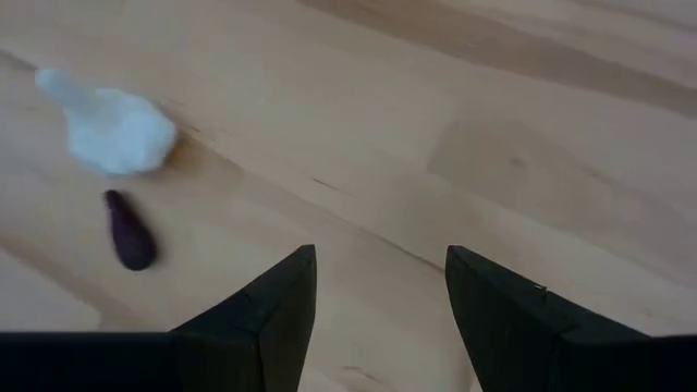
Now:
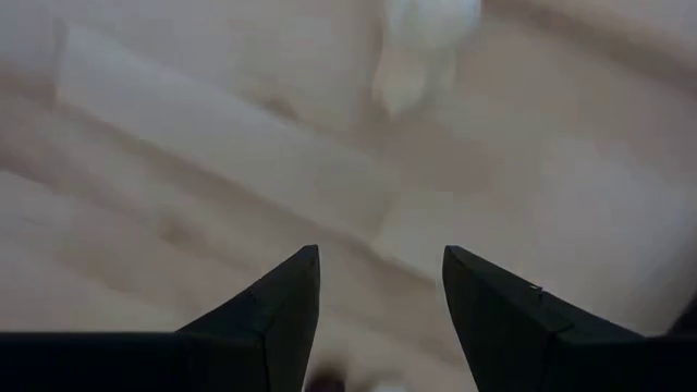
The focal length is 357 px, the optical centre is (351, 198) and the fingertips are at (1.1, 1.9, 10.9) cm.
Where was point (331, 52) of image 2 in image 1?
[421, 367]
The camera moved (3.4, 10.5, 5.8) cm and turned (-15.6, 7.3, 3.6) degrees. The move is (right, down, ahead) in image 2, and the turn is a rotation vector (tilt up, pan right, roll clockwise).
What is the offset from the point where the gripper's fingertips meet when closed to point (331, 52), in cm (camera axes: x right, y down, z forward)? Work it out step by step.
Match in image 1: (421, 367)
Lens distortion: small
Corrected for the turn = (421, 367) rotated by (15.6, -7.3, -3.6) degrees = (377, 255)
Disparity in y = 255 - 52 = 203 px
Pixels from centre = 255 - 198 = 57 px
Depth = (focal length · move down - pixels from centre · move ahead) / disparity = (357 · 10.5 - 57 · 5.8) / 203 = (3748.5 - 330.6) / 203 = 3417.9 / 203 = 16.8 cm
Right of the camera = (x - centre x) · depth / focal length = (331 - 351) · 16.8 / 357 = -0.9 cm
Down from the camera = (y - centre y) · depth / focal length = (52 - 198) · 16.8 / 357 = -6.9 cm
Offset = (right, down, depth) - fingertips = (-0.9, -6.9, 16.8) - (1.1, 1.9, 10.9) = (-2.0, -8.8, 5.9) cm
Would closing now pinch that exact spot? no
